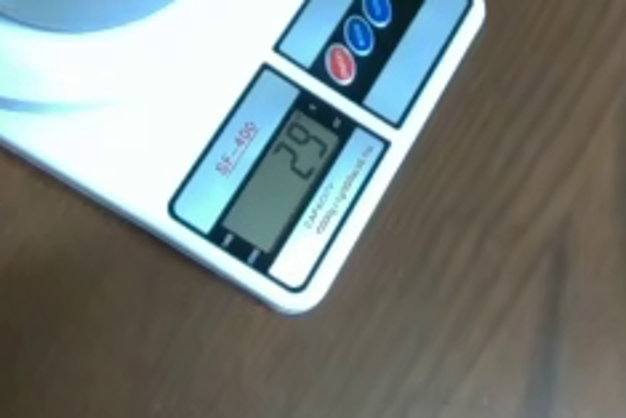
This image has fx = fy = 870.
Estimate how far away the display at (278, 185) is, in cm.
32.2
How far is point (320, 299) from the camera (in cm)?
31.5
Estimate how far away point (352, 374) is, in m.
0.309
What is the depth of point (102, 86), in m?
0.300
